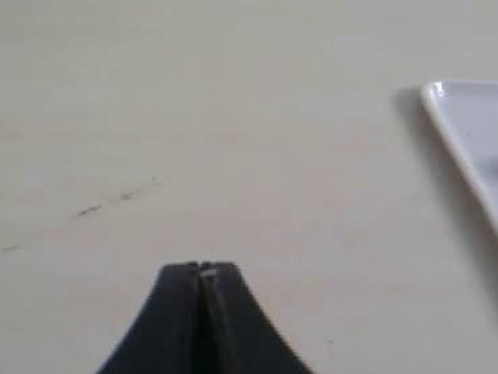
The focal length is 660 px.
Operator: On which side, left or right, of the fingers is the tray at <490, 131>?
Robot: right
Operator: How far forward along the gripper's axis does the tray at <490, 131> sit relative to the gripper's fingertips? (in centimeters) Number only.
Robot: 35.1
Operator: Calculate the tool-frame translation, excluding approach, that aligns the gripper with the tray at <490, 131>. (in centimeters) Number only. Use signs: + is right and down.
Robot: (21.4, 9.4)
